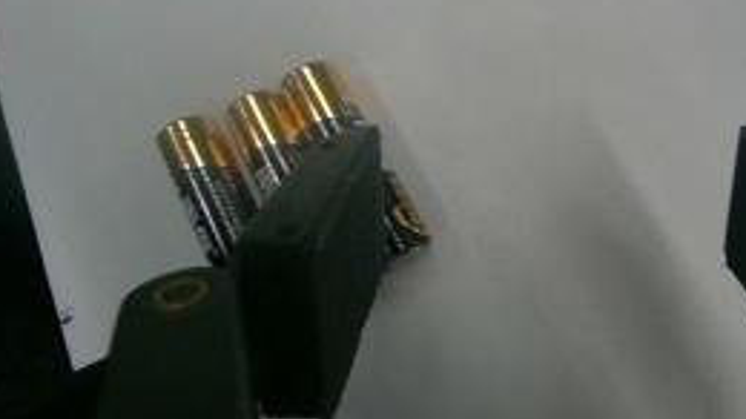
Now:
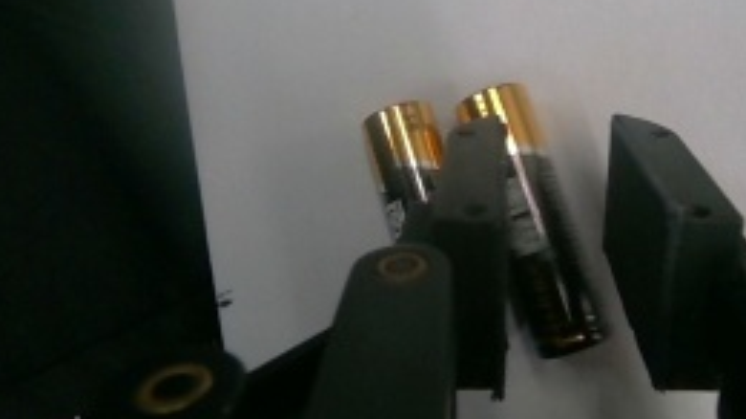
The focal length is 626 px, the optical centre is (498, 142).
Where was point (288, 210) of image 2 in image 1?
[114, 230]
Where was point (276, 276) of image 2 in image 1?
[110, 287]
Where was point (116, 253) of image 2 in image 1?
out of view
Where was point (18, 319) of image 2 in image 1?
out of view
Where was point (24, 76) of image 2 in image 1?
out of view
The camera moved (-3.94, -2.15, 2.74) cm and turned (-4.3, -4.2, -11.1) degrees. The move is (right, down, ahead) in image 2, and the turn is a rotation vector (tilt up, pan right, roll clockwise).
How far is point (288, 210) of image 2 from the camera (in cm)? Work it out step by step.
In image 1: (114, 230)
Lens distortion: small
Corrected for the turn = (114, 230) rotated by (4.3, 4.2, 11.1) degrees = (171, 112)
Disparity in x = 171 - 288 = -117 px
Pixels from centre = 171 - 498 = -327 px
Depth = (focal length * move right - pixels from centre * move ahead) / disparity = (626 * (-3.94) - (-327) * 2.74) / (-117) = (-2466.44 - (-895.98)) / (-117) = -1570.46 / (-117) = 13.4 cm
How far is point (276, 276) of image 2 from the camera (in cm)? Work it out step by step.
In image 1: (110, 287)
Lens distortion: small
Corrected for the turn = (110, 287) rotated by (4.3, 4.2, 11.1) degrees = (159, 165)
Disparity in x = 159 - 276 = -117 px
Pixels from centre = 159 - 498 = -339 px
Depth = (focal length * move right - pixels from centre * move ahead) / disparity = (626 * (-3.94) - (-339) * 2.74) / (-117) = (-2466.44 - (-928.86)) / (-117) = -1537.58 / (-117) = 13.1 cm
